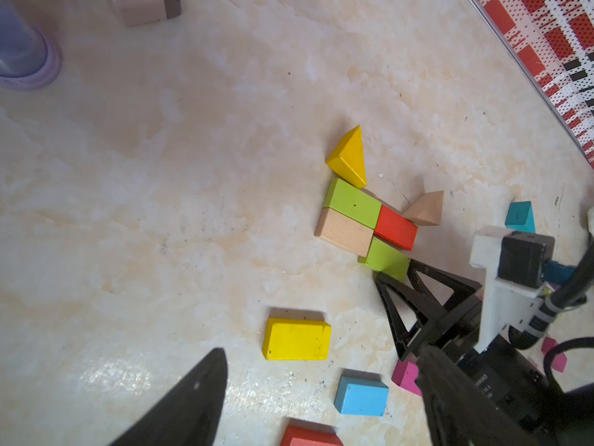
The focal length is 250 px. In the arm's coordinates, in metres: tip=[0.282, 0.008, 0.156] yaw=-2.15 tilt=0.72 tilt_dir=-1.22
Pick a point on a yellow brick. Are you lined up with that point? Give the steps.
Yellow brick: at (295, 339)
Going straight down, the gripper lands at: (248, 295)
Error right in the picture ≈ 0.040 m
Error up in the picture ≈ -0.039 m
Picture right, in the arm's axes = (cos(yaw), sin(yaw)) = (cos(-2.15), sin(-2.15)) = (-0.547, -0.837)
Picture up, in the arm's axes = (-sin(yaw), cos(yaw)) = (0.837, -0.547)
Move = error right · picture right + error up · picture up = 0.040 · (-0.547, -0.837) + (-0.039) · (0.837, -0.547) = (-0.055, -0.012) m
New position = tip + move = (0.282, 0.008) + (-0.055, -0.012) = (0.227, -0.004) m
Length of the move = √((-0.055)² + (-0.012)²) = 0.056 m
Lined up (within 0.02 m)? 0.056 ≥ 0.02, so no
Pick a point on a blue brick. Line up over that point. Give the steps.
Blue brick: at (362, 395)
Going straight down, the gripper lands at: (248, 295)
Error right in the picture ≈ 0.115 m
Error up in the picture ≈ -0.105 m
Picture right, in the arm's axes = (cos(yaw), sin(yaw)) = (cos(-2.15), sin(-2.15)) = (-0.547, -0.837)
Picture up, in the arm's axes = (-sin(yaw), cos(yaw)) = (0.837, -0.547)
Move = error right · picture right + error up · picture up = 0.115 · (-0.547, -0.837) + (-0.105) · (0.837, -0.547) = (-0.151, -0.039) m
New position = tip + move = (0.282, 0.008) + (-0.151, -0.039) = (0.131, -0.031) m
Length of the move = √((-0.151)² + (-0.039)²) = 0.156 m
Lined up already (within 0.02 m)? 0.156 ≥ 0.02, so no
